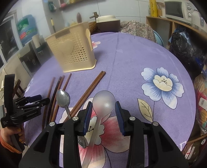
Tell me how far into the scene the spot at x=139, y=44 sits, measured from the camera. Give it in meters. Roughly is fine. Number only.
0.35
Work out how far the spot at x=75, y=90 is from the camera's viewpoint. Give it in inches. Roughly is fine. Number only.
8
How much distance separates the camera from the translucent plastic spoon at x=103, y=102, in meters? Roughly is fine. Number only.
0.12
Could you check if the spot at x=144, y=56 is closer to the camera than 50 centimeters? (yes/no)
yes
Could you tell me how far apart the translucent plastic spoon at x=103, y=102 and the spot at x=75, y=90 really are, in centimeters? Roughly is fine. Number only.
12
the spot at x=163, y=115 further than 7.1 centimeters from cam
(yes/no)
yes
